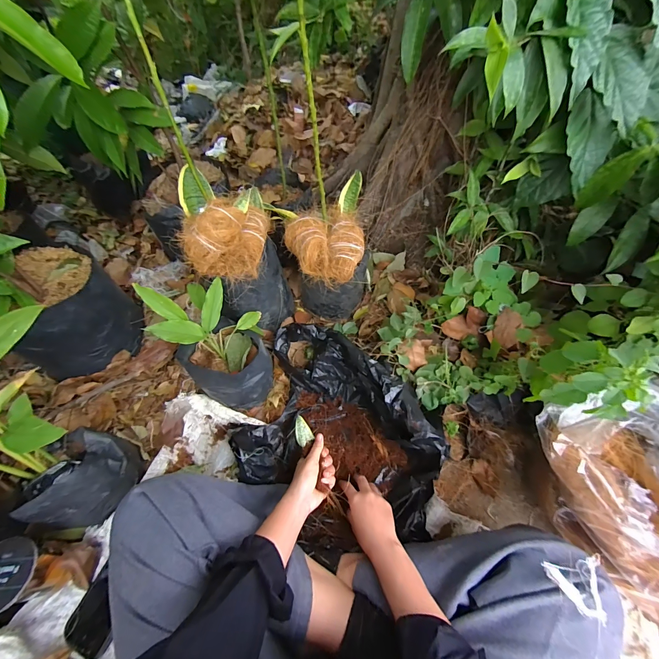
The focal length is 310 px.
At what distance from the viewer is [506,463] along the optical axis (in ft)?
2.018

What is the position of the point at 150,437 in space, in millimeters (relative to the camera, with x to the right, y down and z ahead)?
(-401, 241, 684)

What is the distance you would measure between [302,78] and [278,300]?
99.1 cm

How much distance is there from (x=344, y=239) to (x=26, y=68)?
86.4 centimetres

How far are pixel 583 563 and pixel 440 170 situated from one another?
2.489 ft

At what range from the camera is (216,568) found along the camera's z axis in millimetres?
409

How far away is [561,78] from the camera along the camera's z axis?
0.379m

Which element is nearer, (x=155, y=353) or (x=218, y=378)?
(x=218, y=378)

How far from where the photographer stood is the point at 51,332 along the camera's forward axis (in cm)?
63.5

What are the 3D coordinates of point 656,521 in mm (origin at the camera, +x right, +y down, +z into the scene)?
(444, 259, 425)

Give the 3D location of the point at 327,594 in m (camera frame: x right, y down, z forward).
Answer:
(-0.003, 0.390, 0.458)

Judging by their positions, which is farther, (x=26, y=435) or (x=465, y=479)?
(x=465, y=479)

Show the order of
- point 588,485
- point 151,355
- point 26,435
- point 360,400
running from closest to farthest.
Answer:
1. point 26,435
2. point 588,485
3. point 360,400
4. point 151,355

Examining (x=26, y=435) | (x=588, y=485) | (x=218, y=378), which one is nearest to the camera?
(x=26, y=435)

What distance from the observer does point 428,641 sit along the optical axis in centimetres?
34.3

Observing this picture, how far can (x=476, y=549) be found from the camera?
17.20 inches

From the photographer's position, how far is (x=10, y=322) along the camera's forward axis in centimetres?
39.1

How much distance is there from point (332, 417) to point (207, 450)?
27.4cm

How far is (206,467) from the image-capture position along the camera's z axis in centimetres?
62.5

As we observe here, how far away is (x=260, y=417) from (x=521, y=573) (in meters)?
0.507

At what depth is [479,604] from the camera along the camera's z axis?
395mm

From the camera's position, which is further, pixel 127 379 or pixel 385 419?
pixel 127 379
